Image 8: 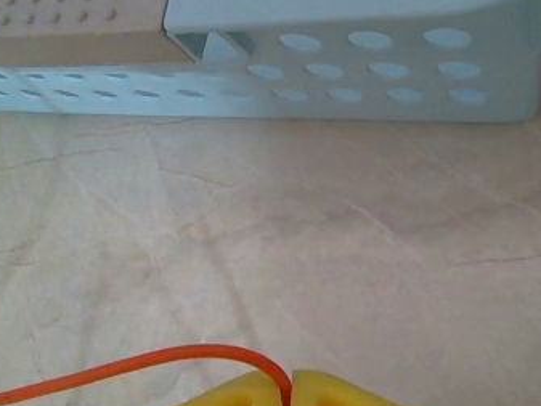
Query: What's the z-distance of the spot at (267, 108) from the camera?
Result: approximately 173mm
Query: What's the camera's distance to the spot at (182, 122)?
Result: approximately 201mm
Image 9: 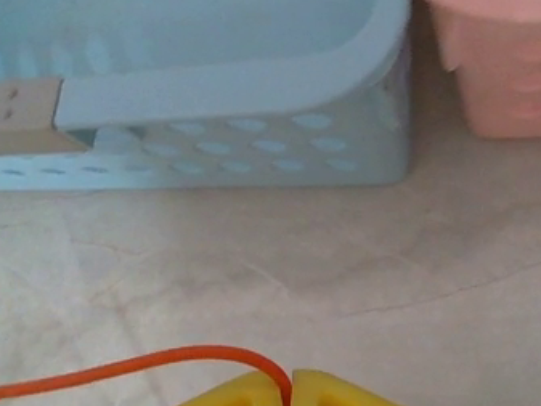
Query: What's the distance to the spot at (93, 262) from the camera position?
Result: approximately 204mm
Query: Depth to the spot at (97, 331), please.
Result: approximately 196mm
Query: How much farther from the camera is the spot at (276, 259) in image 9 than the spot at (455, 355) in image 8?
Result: 33mm
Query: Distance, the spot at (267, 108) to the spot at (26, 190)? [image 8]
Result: approximately 99mm
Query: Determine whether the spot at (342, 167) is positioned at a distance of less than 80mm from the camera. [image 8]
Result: no
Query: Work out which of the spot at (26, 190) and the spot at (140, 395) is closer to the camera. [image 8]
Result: the spot at (140, 395)
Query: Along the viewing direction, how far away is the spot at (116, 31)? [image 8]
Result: approximately 107mm
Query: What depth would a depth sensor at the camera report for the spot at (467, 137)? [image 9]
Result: approximately 177mm
